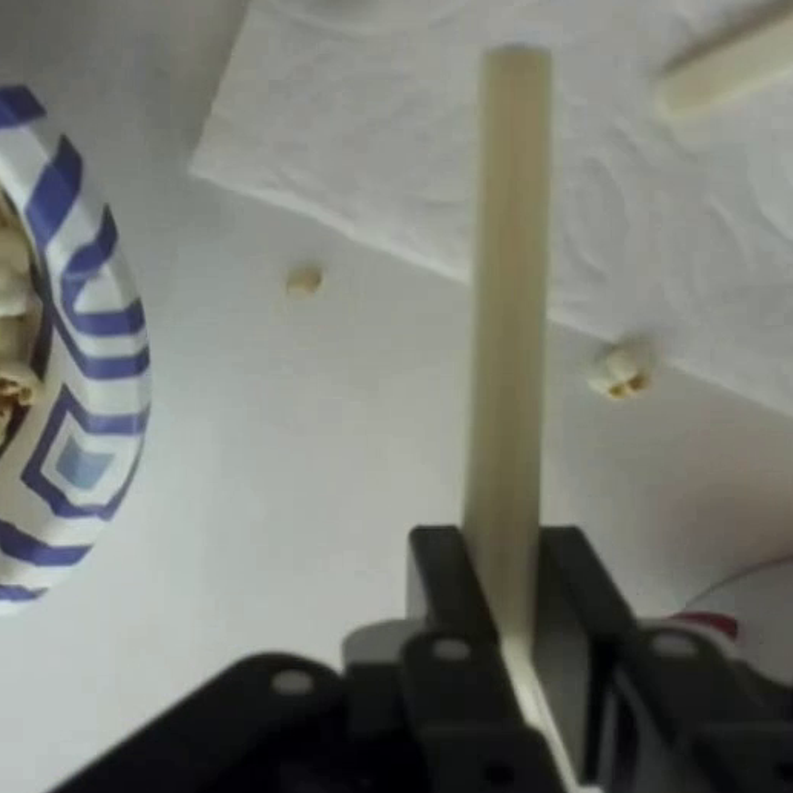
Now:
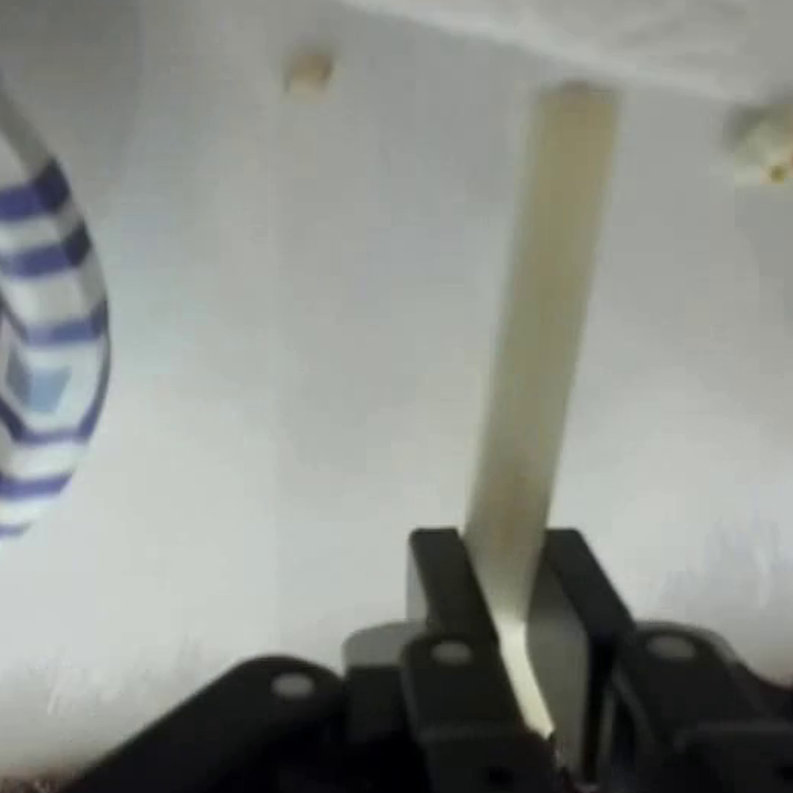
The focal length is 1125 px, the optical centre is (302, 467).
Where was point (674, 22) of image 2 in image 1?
[557, 278]
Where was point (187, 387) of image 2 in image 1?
[175, 517]
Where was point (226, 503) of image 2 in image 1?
[186, 629]
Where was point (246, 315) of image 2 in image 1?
[232, 460]
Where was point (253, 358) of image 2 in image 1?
[232, 497]
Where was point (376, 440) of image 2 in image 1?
[317, 583]
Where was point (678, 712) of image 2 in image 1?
on the gripper
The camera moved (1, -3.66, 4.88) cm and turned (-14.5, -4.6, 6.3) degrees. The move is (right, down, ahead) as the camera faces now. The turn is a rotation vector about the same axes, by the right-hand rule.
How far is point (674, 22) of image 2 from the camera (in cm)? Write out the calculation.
Match in image 1: (557, 278)
Lens distortion: small
Without the rotation = (557, 278) rotated by (14.5, 4.6, -6.3) degrees = (639, -79)
Shift in y = -79 - 22 = -101 px
Pixels from centre = -79 - 467 = -546 px
Depth = (focal length * move down - pixels from centre * move ahead) / shift = (1125 * (-3.66) - (-546) * 4.88) / (-101) = (-4117.5 - (-2664.48)) / (-101) = -1453.02 / (-101) = 14.4 cm
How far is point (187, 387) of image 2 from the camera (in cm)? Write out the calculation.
Match in image 1: (175, 517)
Lens distortion: small
Without the rotation = (175, 517) rotated by (14.5, 4.6, -6.3) degrees = (255, 239)
Shift in y = 239 - 387 = -148 px
Pixels from centre = 239 - 467 = -228 px
Depth = (focal length * move down - pixels from centre * move ahead) / shift = (1125 * (-3.66) - (-228) * 4.88) / (-148) = (-4117.5 - (-1112.64)) / (-148) = -3004.86 / (-148) = 20.3 cm
